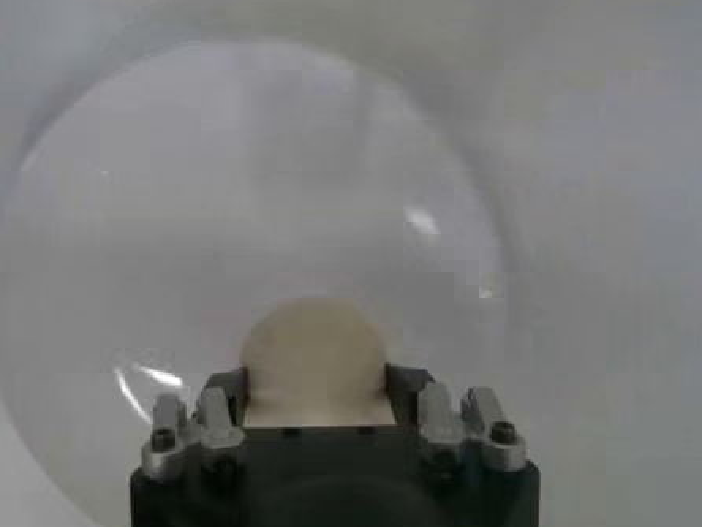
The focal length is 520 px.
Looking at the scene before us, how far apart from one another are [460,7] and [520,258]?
6.88 inches

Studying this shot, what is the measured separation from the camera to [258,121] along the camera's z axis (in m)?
0.326

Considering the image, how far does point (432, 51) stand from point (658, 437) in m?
0.303

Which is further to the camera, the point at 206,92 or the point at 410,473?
the point at 206,92

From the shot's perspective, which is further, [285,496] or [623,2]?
[623,2]

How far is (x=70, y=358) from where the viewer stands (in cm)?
31.0

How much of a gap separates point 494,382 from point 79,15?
35.9 centimetres

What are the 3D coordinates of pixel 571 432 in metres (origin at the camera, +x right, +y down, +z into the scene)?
(0.147, 0.114, 0.361)

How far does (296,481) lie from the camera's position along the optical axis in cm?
14.0

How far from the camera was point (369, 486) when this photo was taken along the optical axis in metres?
0.138

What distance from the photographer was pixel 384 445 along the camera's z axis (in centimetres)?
15.8

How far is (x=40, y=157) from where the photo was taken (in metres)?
0.292

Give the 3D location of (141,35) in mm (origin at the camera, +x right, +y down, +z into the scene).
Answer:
(-137, -149, 330)

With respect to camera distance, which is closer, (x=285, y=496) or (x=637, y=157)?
(x=285, y=496)

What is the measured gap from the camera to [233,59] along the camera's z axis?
313 millimetres

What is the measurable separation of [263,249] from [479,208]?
140 mm

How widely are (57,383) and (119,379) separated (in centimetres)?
3.7

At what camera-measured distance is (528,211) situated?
1.187ft

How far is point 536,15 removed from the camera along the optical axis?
0.368 metres

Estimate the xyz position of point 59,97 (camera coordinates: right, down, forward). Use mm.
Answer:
(-189, -107, 321)

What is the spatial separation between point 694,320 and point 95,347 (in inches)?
15.77

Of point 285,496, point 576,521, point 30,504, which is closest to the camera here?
point 285,496

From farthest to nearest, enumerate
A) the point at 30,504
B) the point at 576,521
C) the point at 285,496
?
the point at 576,521
the point at 30,504
the point at 285,496
